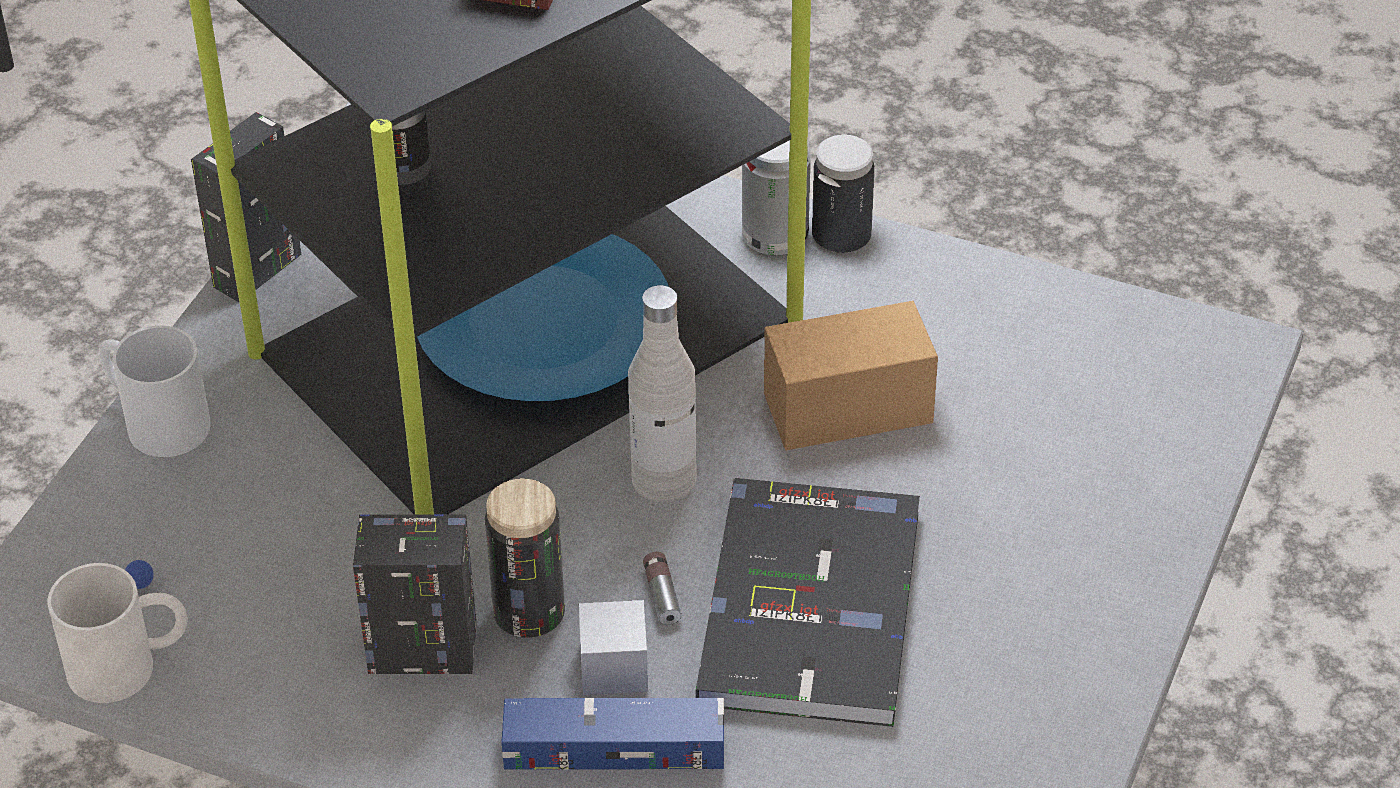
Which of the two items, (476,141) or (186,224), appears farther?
(186,224)

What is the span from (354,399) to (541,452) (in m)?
0.19

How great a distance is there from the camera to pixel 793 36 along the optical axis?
2558 mm

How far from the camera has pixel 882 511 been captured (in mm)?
2603

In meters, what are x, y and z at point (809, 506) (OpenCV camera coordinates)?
(0.099, 0.102, 2.608)

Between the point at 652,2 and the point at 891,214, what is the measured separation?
59.0cm

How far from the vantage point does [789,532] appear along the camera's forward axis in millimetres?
2586

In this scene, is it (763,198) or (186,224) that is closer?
(763,198)

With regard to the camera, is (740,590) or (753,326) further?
(753,326)

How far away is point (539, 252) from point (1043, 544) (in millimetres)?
528

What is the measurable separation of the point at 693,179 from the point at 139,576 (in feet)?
2.00

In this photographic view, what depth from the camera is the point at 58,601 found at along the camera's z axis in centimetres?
246.0

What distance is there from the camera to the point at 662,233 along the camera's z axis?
2.89 metres

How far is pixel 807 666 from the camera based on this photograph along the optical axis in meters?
2.48

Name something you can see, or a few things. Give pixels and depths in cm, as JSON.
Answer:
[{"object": "battery", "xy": [662, 588], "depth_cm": 254.3}, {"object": "jar", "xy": [843, 193], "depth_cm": 281.7}]

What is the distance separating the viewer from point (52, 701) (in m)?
2.49

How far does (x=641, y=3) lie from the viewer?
2.40 metres

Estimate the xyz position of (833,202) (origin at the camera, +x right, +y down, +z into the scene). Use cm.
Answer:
(13.1, -18.8, 282.8)
